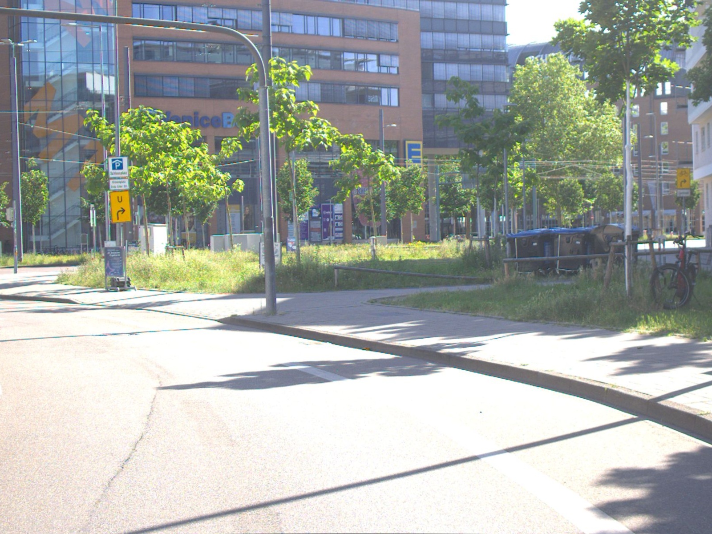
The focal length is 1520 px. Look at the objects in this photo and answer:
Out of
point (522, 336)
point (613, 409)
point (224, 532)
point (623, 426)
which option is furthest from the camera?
point (522, 336)

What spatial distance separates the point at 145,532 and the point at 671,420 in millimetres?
5554

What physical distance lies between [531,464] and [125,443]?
3.09m

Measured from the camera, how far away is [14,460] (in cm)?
1039

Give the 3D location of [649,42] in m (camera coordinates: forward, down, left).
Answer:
(23.84, -3.49, -4.59)

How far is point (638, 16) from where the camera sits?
76.5 feet

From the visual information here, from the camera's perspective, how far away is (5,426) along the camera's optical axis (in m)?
12.4

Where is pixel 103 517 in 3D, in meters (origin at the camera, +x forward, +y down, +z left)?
(8.37, 1.37, 1.38)

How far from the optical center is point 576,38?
24.1 meters

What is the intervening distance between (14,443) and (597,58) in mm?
14664

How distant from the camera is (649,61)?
76.0 ft

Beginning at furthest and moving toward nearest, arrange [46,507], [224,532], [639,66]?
[639,66] → [46,507] → [224,532]

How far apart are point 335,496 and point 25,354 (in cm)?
1236

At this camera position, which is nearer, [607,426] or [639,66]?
[607,426]

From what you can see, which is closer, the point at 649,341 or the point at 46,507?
the point at 46,507

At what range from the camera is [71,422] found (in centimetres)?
1268

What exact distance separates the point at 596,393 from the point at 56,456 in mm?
5302

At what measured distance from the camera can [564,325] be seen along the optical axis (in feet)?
70.6

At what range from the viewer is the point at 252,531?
7943 millimetres

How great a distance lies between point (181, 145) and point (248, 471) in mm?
47140

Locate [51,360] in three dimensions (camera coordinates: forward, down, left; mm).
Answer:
(19405, 1180, 3874)

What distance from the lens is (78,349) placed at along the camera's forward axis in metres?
21.5
